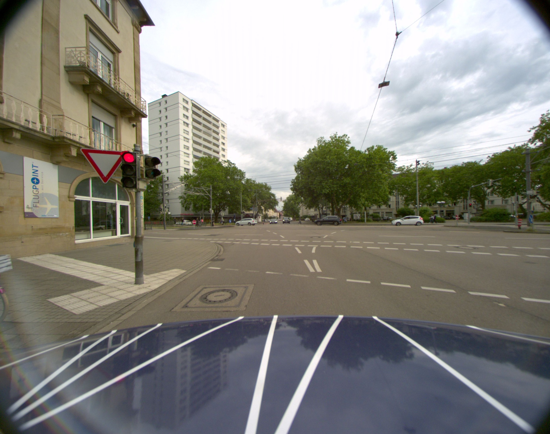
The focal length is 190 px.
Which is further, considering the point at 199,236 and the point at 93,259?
the point at 199,236

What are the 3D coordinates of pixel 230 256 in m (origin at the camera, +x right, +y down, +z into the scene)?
(-2.11, 1.71, 8.88)

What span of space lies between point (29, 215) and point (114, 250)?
317 centimetres

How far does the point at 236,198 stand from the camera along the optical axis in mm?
57300

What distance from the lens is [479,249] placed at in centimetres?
856

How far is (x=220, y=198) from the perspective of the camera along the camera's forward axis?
61.2m

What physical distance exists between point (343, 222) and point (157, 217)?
224ft

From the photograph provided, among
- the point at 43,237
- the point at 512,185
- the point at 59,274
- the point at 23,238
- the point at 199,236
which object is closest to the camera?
the point at 59,274

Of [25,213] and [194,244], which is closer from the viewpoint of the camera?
[25,213]

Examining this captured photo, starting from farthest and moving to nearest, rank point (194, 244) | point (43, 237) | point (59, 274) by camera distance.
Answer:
1. point (194, 244)
2. point (43, 237)
3. point (59, 274)

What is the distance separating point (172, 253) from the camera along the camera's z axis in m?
9.07

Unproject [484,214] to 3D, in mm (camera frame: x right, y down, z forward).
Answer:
(35365, -812, 32782)

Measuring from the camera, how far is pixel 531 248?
8.60 m

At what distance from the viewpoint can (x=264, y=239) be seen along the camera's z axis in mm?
14337

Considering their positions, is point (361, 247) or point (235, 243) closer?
point (361, 247)

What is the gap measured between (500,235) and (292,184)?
34.1 m

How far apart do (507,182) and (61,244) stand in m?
81.7

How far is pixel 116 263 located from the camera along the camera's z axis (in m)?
6.91

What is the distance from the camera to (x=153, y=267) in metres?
6.64

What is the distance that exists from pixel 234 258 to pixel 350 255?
4844 millimetres

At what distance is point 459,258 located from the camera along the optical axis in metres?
7.03

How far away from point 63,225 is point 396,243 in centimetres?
1630

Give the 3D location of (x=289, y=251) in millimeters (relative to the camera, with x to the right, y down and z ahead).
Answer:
(667, 1580, 9507)
